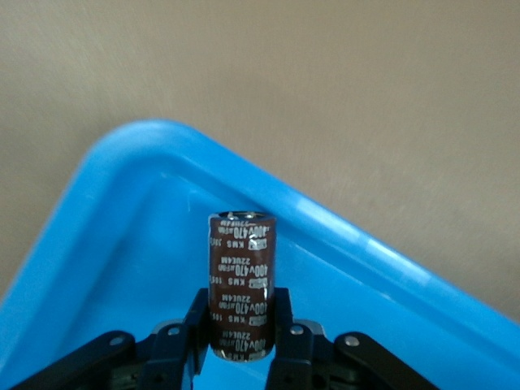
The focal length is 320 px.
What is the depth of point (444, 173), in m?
0.176
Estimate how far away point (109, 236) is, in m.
0.157
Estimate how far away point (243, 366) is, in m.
0.173
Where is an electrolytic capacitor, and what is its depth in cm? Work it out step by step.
Position in the image: (240, 284)
Edge pixels: (241, 362), (242, 211)
Apparent size = √((242 − 241)² + (362 − 211)²) = 151 px
Actual size ≈ 6.1 cm
Depth = focal length × actual size / apparent size = 320 × 6.1 / 151 = 12.9 cm
